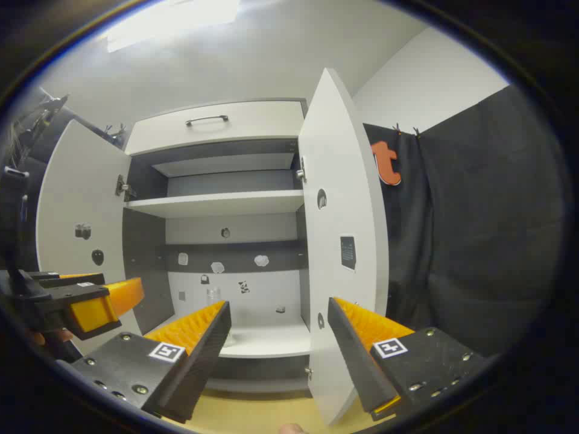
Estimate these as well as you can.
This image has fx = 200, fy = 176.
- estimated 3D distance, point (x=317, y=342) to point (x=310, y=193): 34.5 cm
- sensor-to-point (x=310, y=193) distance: 37.5 cm
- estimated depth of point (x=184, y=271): 59.1 cm
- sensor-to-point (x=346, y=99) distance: 18.9 cm
